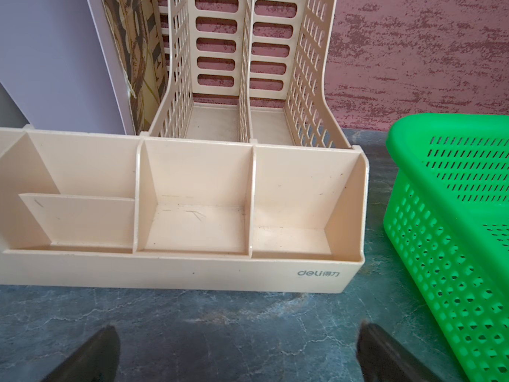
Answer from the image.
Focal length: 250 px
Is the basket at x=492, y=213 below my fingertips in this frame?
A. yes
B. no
B
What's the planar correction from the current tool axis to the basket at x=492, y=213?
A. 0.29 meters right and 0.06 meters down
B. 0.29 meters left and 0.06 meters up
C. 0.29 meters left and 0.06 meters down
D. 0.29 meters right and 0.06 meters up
A
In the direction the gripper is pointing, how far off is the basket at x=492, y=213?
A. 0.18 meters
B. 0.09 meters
A
